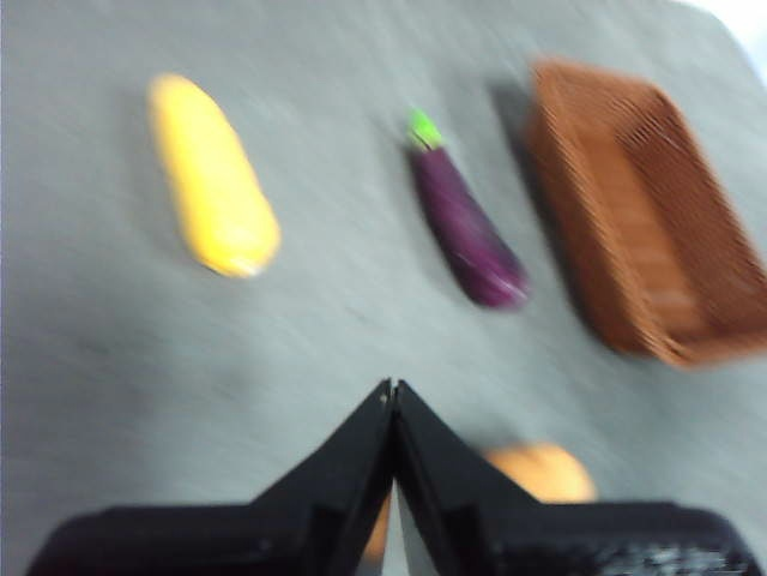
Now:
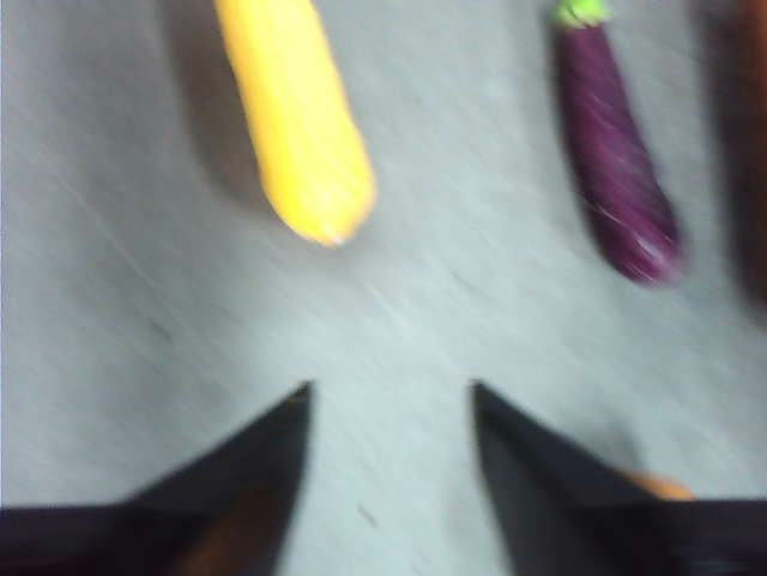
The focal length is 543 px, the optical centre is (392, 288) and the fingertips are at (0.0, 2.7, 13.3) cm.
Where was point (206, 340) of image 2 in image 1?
[136, 356]
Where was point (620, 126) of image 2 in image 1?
[464, 205]
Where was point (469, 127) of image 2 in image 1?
[353, 213]
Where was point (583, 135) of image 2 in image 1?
[440, 214]
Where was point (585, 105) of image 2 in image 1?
[438, 194]
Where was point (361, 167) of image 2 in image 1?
[266, 219]
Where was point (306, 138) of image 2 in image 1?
[222, 195]
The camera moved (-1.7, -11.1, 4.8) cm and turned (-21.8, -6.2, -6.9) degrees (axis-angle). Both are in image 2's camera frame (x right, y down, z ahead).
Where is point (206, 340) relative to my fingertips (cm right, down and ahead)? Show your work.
Match in image 1: (136, 356)
Lens distortion: small
With the camera's turn undone = (136, 356) rotated by (21.8, 6.2, 6.9) degrees = (204, 120)
Parallax in y = 120 - 340 = -220 px
Pixels from centre = 120 - 288 = -168 px
Depth = (focal length * move down - pixels from centre * move ahead) / parallax = (543 * (-11.1) - (-168) * 4.8) / (-220) = (-6027.3 - (-806.4)) / (-220) = -5220.9 / (-220) = 23.7 cm
Right of the camera = (x - centre x) * depth / focal length = (206 - 392) * 23.7 / 543 = -8.1 cm
Down from the camera = (y - centre y) * depth / focal length = (340 - 288) * 23.7 / 543 = 2.3 cm
Offset = (right, down, depth) - fingertips = (-8.1, 2.3, 23.7) - (0.0, 2.7, 13.3) = (-8.1, -0.4, 10.4) cm
Between the fingers? no
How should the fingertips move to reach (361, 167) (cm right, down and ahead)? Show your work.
Match in image 1: (266, 219)
Lens distortion: small
With the camera's turn undone = (266, 219) rotated by (21.8, 6.2, 6.9) degrees = (338, -23)
Parallax in y = -23 - 167 = -190 px
Pixels from centre = -23 - 288 = -311 px
Depth = (focal length * move down - pixels from centre * move ahead) / parallax = (543 * (-11.1) - (-311) * 4.8) / (-190) = (-6027.3 - (-1492.8)) / (-190) = -4534.5 / (-190) = 23.9 cm
Right of the camera = (x - centre x) * depth / focal length = (361 - 392) * 23.9 / 543 = -1.4 cm
Down from the camera = (y - centre y) * depth / focal length = (167 - 288) * 23.9 / 543 = -5.3 cm
Offset = (right, down, depth) - fingertips = (-1.4, -5.3, 23.9) - (0.0, 2.7, 13.3) = (-1.4, -8.0, 10.6) cm
Between the fingers? no
